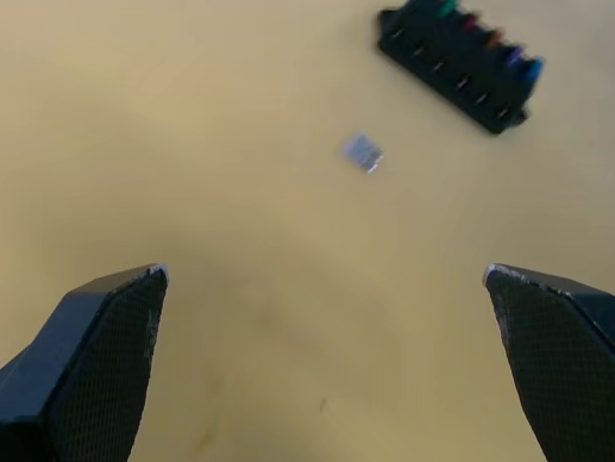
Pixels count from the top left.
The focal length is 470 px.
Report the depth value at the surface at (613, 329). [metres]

0.070 m

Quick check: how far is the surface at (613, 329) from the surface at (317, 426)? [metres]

0.089 m

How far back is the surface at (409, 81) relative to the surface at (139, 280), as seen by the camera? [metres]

0.191 m

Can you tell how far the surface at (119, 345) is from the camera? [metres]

0.073 m

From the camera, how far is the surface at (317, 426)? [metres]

0.136 m

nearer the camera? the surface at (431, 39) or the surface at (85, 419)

the surface at (85, 419)

